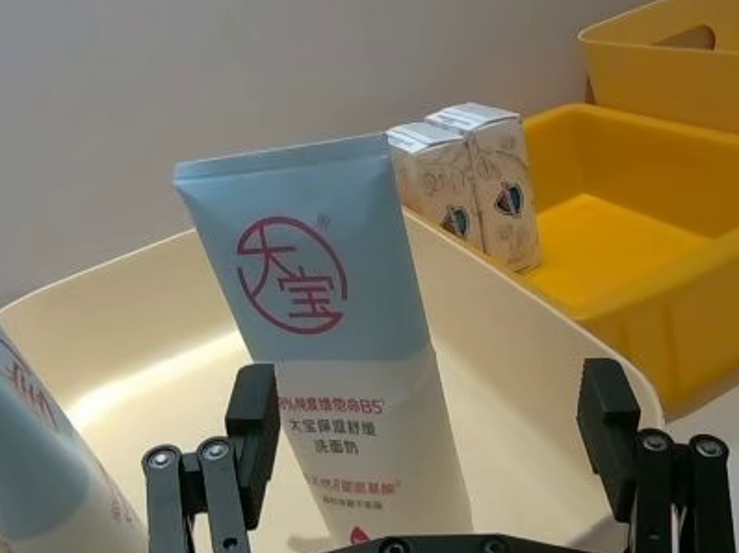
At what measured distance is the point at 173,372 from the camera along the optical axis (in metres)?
0.477

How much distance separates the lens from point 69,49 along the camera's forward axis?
415 mm

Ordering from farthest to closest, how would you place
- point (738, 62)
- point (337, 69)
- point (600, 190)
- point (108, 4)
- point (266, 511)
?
point (600, 190)
point (337, 69)
point (108, 4)
point (738, 62)
point (266, 511)

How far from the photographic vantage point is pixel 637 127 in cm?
45.3

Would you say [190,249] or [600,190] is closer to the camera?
[190,249]

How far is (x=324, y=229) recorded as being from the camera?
20.5 cm

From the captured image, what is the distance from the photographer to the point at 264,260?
219 mm

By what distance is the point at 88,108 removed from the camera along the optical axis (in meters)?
0.429

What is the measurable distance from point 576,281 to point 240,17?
0.258 m

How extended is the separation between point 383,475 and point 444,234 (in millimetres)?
166

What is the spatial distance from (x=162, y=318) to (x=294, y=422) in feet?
0.863

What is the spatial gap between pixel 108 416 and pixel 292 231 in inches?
11.67

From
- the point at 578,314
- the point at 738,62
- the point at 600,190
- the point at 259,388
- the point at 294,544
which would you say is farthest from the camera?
the point at 600,190

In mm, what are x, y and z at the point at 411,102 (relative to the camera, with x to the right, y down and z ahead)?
(29, -119, 495)

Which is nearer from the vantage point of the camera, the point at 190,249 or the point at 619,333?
the point at 619,333

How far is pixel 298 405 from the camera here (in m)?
0.236

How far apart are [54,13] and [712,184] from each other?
0.384 m

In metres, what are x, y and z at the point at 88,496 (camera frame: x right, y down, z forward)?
(-0.075, 0.059, 0.200)

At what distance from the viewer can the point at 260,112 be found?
1.523 ft

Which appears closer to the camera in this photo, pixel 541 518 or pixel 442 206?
pixel 541 518

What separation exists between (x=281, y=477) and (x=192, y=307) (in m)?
0.164

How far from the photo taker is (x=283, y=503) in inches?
13.44

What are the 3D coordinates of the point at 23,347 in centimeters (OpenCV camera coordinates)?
(-20.7, 4.3, 44.7)
